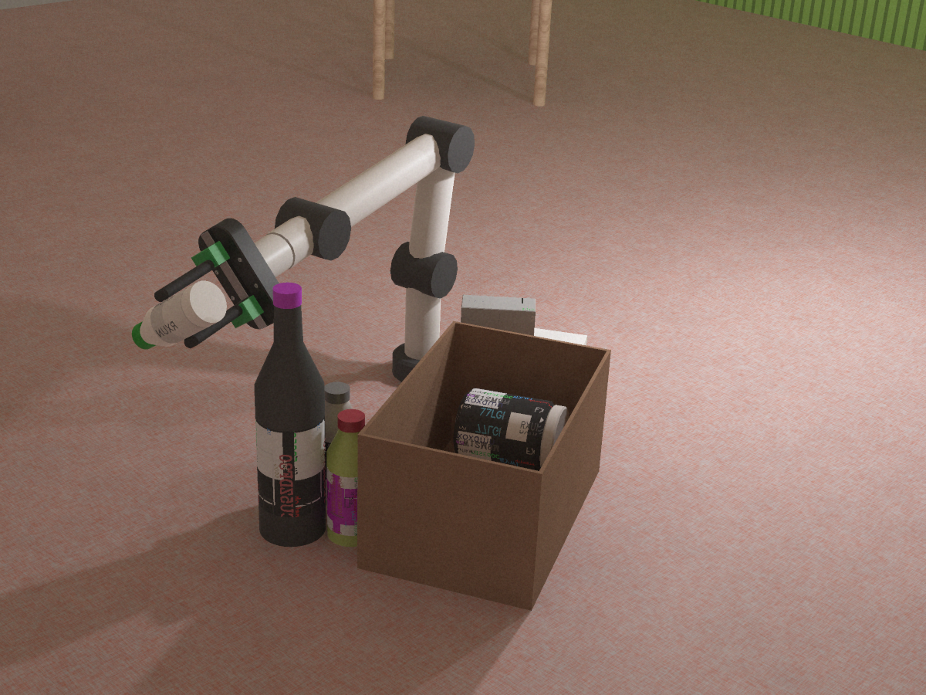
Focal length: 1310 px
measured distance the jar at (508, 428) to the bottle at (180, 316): 0.41 m
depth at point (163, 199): 2.44 m
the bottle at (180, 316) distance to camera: 1.35 m
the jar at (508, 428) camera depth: 1.53 m
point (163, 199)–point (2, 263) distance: 0.38 m
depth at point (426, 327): 1.80 m
